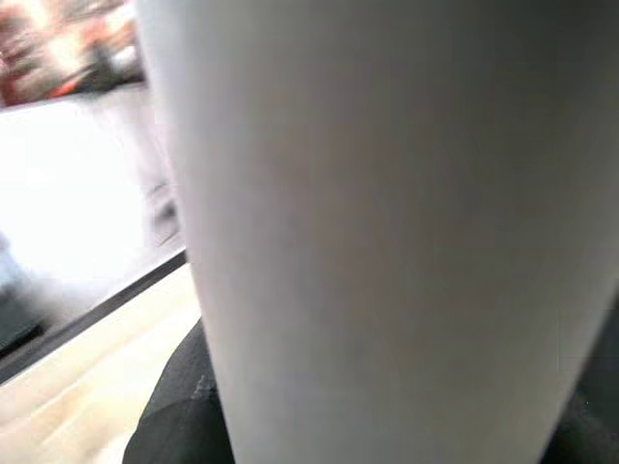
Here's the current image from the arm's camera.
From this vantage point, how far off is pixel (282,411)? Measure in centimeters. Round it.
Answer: 6 cm
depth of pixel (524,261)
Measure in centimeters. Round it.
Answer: 5 cm
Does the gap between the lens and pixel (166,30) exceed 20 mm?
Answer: yes
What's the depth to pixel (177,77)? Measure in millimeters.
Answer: 51 mm
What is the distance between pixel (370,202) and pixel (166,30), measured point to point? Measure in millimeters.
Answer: 33 mm
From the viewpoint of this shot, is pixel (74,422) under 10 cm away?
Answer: no
